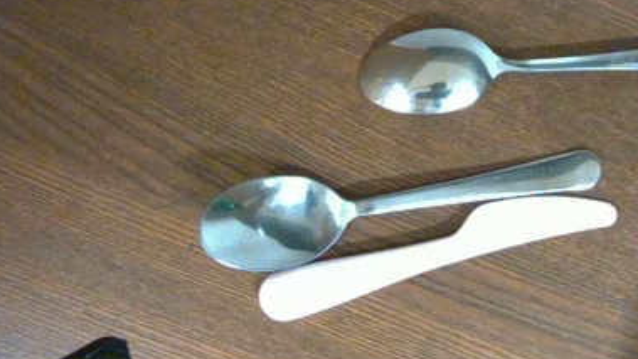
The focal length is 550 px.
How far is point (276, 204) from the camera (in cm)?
24.2
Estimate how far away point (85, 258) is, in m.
0.25
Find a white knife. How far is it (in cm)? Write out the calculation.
Pixel: (307, 289)
Opposite edges: (260, 300), (594, 200)
Size in the image = sqrt((594 - 260)^2 + (300 - 200)^2) = 349 px
Actual size: about 16.7 cm
Depth = focal length * actual size / size in the image = 550 * 16.7 / 349 = 26.3 cm
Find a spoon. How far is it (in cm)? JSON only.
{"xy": [426, 75], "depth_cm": 26.5}
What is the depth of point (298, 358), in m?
0.25
